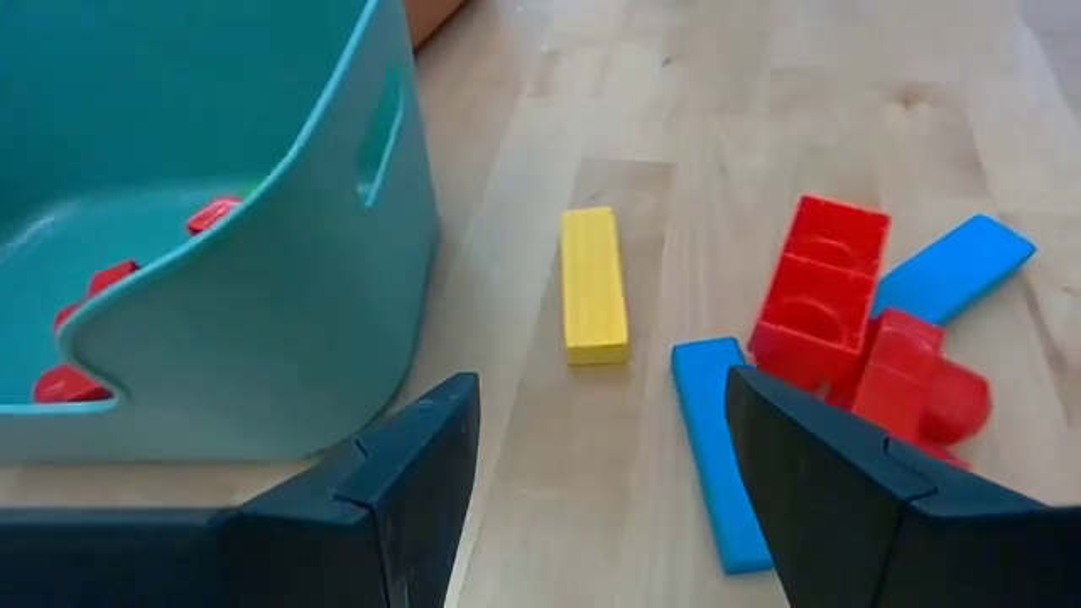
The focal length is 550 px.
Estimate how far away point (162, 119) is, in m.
0.269
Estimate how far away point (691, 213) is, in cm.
25.4
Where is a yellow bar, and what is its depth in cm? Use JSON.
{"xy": [593, 282], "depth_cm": 22.0}
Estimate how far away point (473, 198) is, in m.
0.277
